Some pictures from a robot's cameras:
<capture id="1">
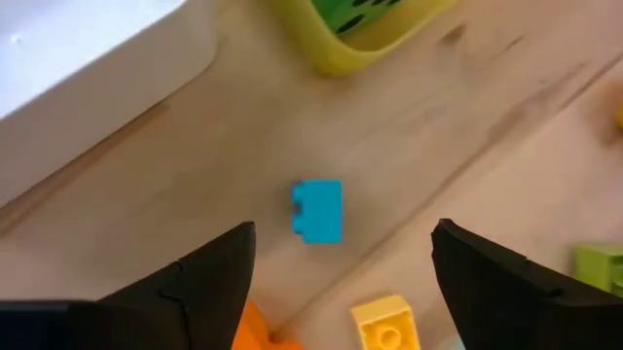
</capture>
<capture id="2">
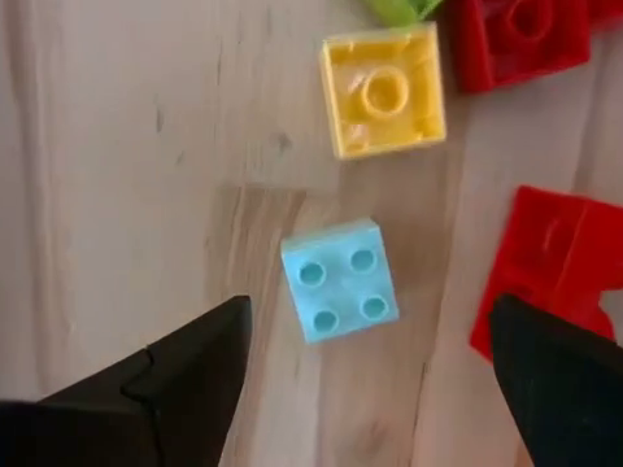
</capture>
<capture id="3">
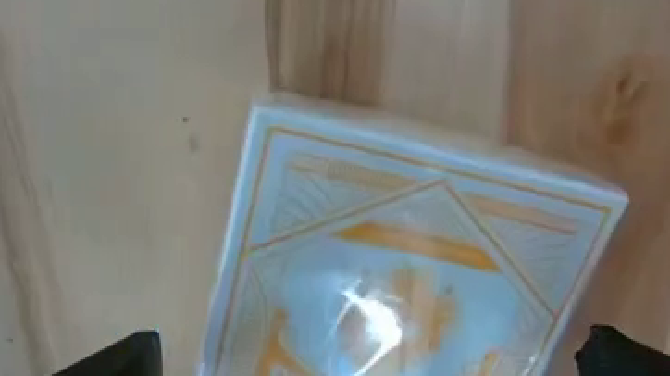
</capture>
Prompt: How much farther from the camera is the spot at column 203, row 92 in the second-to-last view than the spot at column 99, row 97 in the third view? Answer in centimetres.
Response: 2.4 cm

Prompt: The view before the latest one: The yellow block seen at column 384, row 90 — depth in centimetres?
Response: Roughly 12.0 cm

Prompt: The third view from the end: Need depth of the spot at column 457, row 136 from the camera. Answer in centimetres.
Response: Roughly 19.8 cm

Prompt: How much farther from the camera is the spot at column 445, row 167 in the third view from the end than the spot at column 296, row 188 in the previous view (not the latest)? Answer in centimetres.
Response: 5.6 cm

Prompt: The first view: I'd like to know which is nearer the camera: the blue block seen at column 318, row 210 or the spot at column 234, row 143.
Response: The blue block seen at column 318, row 210

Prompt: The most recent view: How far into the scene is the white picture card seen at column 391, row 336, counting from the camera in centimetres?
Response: Roughly 10.8 cm

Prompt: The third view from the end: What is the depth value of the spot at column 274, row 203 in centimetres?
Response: Roughly 18.7 cm

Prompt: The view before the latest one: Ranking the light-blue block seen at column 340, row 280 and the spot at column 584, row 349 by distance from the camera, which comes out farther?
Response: The light-blue block seen at column 340, row 280

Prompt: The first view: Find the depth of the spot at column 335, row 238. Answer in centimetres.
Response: Roughly 15.8 cm

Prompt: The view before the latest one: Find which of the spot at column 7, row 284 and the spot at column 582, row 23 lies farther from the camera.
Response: The spot at column 7, row 284

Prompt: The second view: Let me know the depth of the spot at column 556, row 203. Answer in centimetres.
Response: Roughly 12.9 cm

